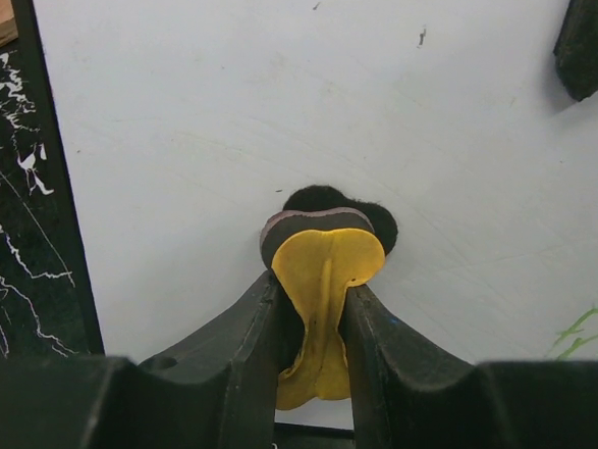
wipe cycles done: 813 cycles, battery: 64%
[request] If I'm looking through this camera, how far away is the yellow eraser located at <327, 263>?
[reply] 12.4 cm
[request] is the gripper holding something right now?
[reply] Yes, there's an object between its fingers.
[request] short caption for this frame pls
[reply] Gripper holding a yellow, dark-backed object over a white board
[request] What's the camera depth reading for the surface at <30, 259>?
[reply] 23.3 cm
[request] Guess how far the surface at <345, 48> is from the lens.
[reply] 12.2 cm
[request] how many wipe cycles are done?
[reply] 813 cycles
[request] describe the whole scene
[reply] A dark two-fingered gripper holds a yellow piece with a dark grey-brown layer over a white board. The board lies on a black surface with white veining, visible at the left. There are green strokes near the right edge and part of a dark object in the upper right corner.
